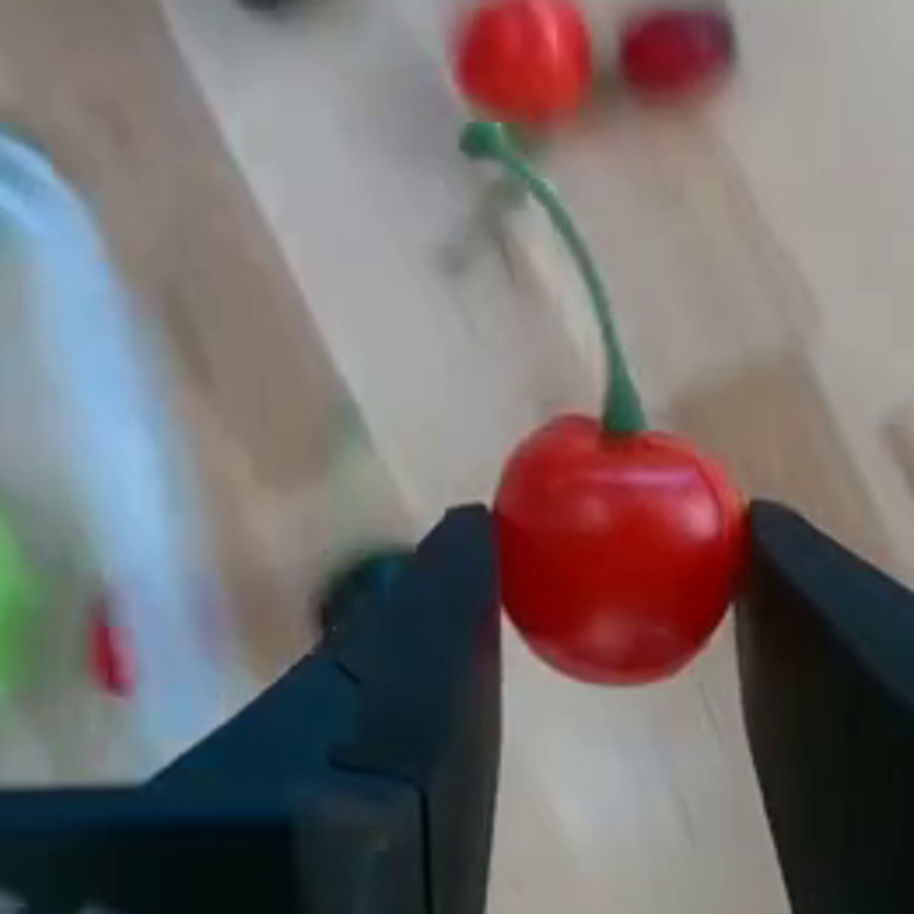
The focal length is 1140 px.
Tapping the red berry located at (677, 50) on its right edge sends it which way, toward the centre or away from the centre of the image?
[A] away from the centre
[B] toward the centre
Answer: [B]
Pushing the red berry in a straight line until it touches the red cherry located at (527, 43): which way does the red berry travel in the camera's view, right or left?
[A] left
[B] right
Answer: [A]
